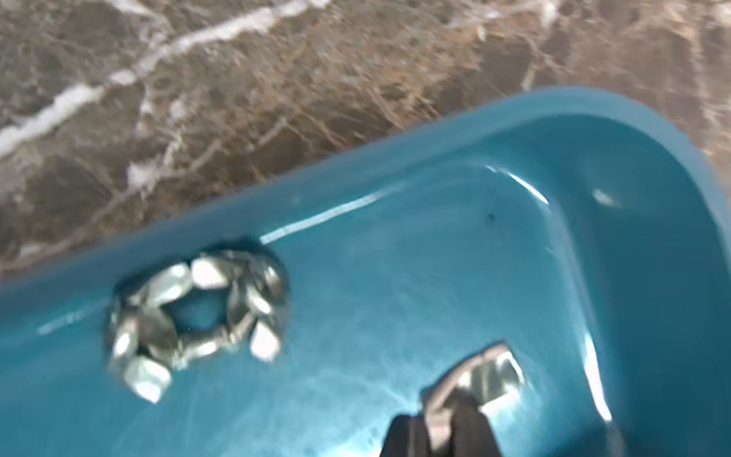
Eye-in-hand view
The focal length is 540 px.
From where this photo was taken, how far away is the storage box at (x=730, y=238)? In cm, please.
Looks like 11.8 centimeters.

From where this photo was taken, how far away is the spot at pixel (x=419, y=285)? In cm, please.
Looks like 17.3 centimeters.

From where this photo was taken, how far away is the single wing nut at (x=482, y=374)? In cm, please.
Looks like 9.5 centimeters.

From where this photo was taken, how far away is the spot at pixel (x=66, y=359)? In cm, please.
Looks like 16.0 centimeters.

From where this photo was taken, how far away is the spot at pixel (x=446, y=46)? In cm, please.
Looks like 16.6 centimeters.

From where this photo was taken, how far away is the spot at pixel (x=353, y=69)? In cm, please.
Looks like 16.2 centimeters.

